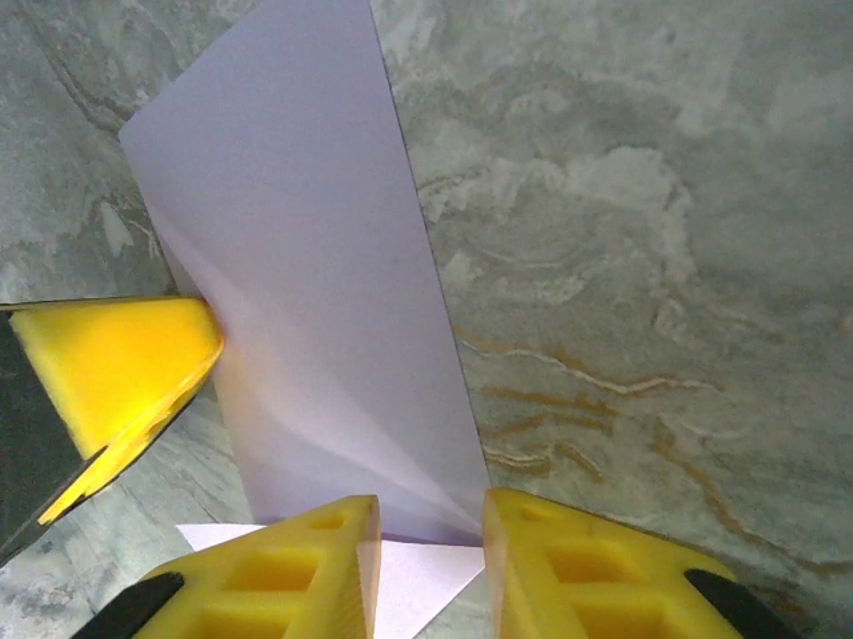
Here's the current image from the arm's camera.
Getting the fingertips onto the paper near (268, 159) requires moving 1.3 inches to the left, 2.2 inches up and 1.5 inches forward.
